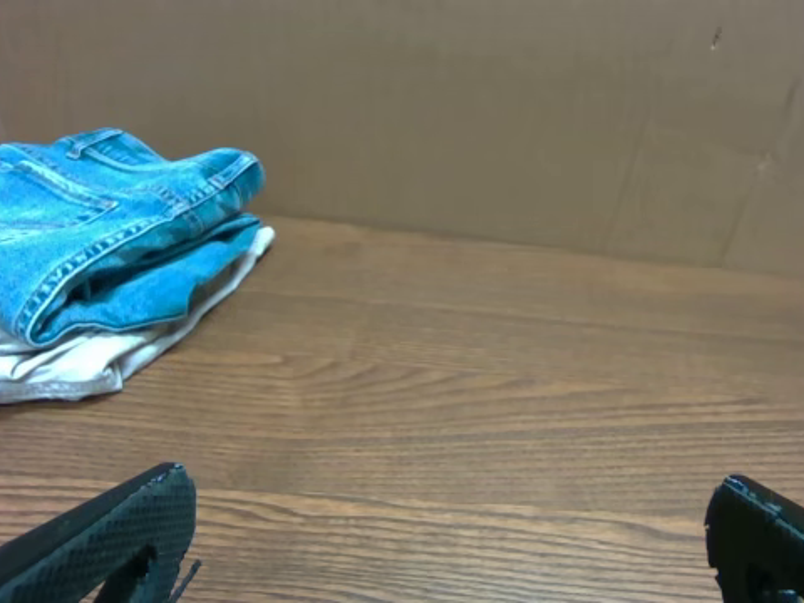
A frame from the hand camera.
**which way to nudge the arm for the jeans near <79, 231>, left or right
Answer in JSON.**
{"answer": "left"}

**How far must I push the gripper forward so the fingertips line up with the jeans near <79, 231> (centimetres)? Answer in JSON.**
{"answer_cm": 26.4}

